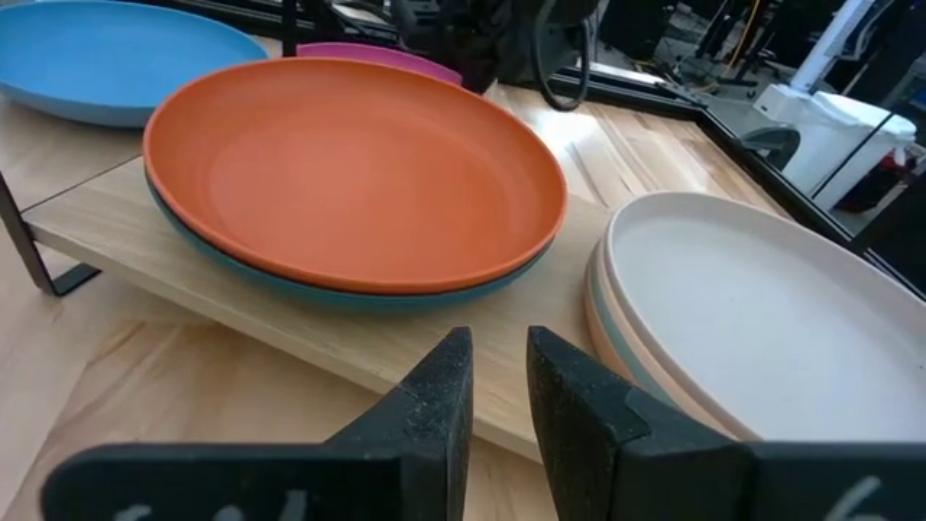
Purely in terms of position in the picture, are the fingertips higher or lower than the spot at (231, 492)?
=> higher
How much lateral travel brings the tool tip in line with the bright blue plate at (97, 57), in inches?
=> 11.9 to the left
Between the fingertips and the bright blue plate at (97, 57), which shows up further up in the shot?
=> the bright blue plate at (97, 57)
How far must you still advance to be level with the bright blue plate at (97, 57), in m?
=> 0.310
